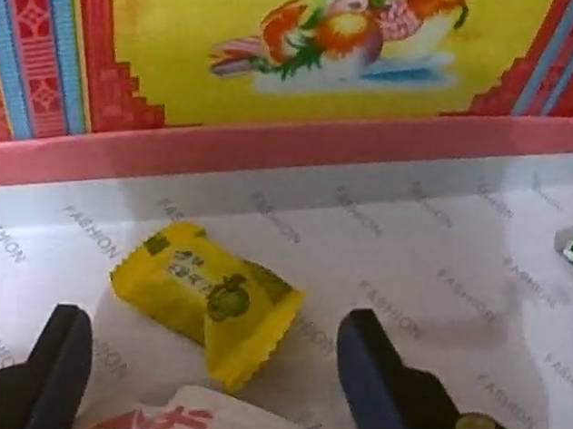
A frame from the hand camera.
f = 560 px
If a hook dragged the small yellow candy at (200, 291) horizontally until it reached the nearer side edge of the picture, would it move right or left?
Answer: left
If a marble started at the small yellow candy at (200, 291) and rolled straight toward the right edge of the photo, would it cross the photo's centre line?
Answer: yes
